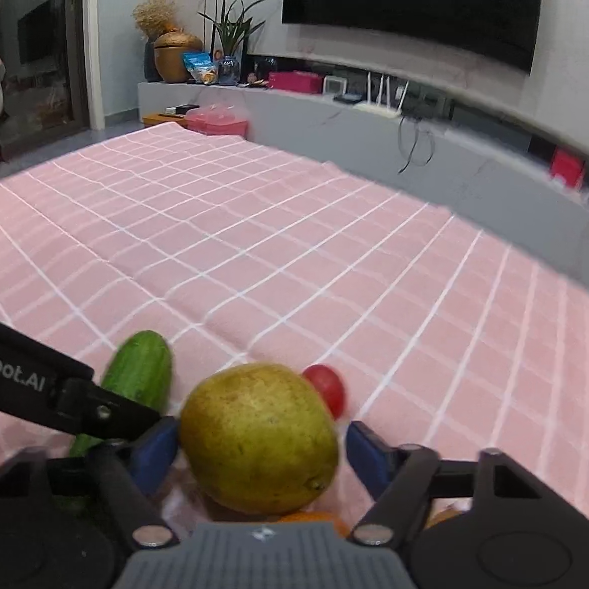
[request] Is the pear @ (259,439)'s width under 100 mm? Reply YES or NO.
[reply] YES
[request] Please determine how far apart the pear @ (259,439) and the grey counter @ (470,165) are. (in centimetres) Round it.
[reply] approx. 151 cm
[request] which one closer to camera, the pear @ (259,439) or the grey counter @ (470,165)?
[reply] the pear
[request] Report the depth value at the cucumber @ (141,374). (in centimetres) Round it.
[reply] approx. 17 cm
